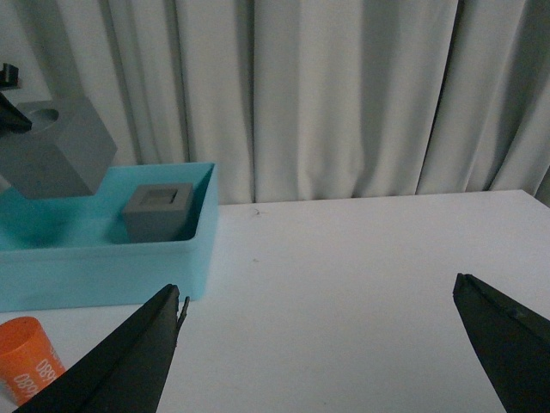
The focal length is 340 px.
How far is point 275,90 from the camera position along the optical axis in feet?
1.792

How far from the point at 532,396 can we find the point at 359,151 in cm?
59.5

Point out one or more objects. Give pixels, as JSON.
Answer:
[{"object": "box", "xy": [103, 262]}]

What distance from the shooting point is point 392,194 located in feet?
2.281

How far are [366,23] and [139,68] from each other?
1.156 ft

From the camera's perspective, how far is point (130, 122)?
58.4cm

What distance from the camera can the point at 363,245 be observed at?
557 millimetres

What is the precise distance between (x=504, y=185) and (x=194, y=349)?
665mm

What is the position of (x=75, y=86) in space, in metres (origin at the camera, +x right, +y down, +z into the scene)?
(-0.326, -0.202, 0.552)

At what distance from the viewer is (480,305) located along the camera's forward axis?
3.51 inches

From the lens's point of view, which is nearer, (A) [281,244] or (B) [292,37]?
(B) [292,37]

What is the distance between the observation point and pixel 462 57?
0.534 metres

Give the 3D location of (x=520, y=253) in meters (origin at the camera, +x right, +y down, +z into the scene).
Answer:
(0.384, 0.067, 0.531)

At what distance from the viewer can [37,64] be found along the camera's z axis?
0.529m

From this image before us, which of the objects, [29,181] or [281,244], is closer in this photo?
[29,181]

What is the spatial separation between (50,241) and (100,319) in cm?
23.7

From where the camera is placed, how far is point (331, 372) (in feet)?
1.206

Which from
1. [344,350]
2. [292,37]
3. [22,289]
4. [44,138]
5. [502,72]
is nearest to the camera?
[44,138]
